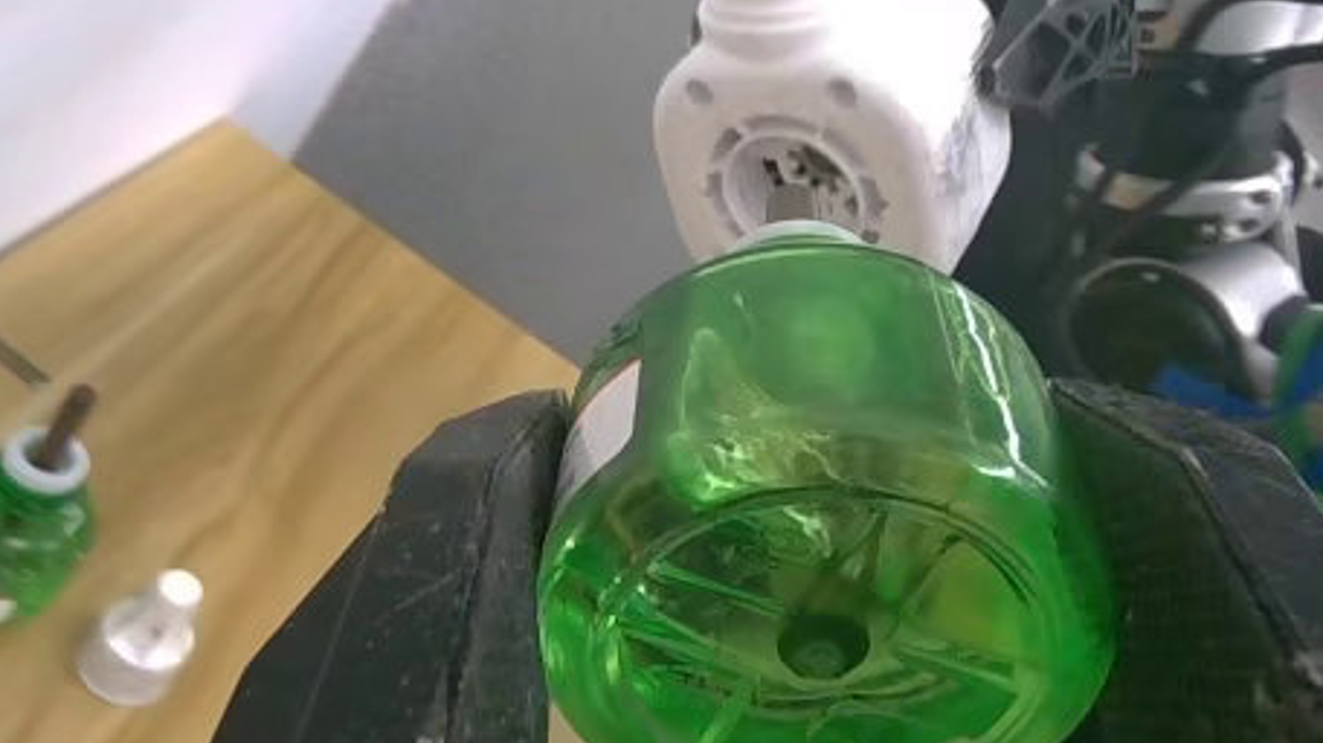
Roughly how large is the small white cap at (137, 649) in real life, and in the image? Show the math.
Actual size ≈ 4.3 cm
Opposite edges: (95, 692), (199, 588)
Size in pixels = √((199 - 95)² + (692 - 588)²) = 147 px
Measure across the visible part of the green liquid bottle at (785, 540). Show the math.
Actual size ≈ 4.0 cm
Opposite edges: (541, 620), (1057, 452)
Size in pixels = √((1057 - 541)² + (620 - 452)²) = 543 px
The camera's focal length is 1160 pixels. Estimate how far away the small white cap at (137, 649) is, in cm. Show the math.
Depth = focal length · actual size / size in pixels = 1160 · 4.3 / 147 = 33.9 cm
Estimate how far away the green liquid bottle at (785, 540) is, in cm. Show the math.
Depth = focal length · actual size / size in pixels = 1160 · 4.0 / 543 = 8.5 cm
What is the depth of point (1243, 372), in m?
0.334
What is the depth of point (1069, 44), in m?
0.199
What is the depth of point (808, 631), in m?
0.087
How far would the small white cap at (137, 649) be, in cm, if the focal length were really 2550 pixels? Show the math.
Depth = focal length · actual size / size in pixels = 2550 · 4.3 / 147 = 74.6 cm
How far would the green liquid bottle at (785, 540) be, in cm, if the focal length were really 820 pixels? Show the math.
Depth = focal length · actual size / size in pixels = 820 · 4.0 / 543 = 6.0 cm
